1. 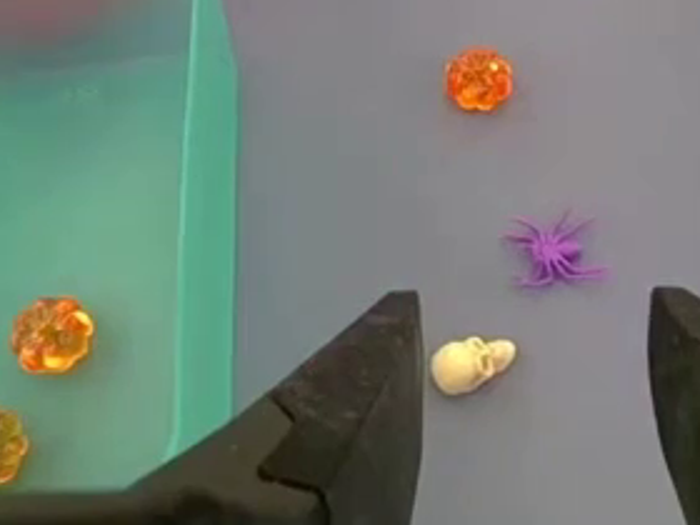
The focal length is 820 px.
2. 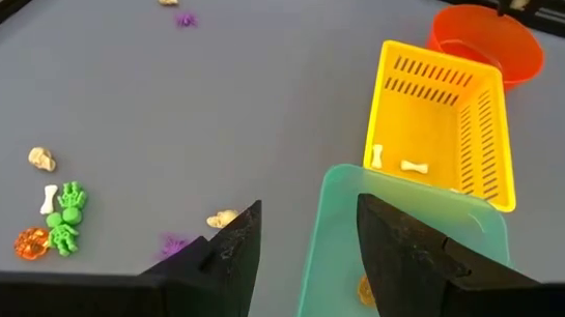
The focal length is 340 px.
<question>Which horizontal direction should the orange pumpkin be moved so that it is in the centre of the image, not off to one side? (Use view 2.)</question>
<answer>Right.</answer>
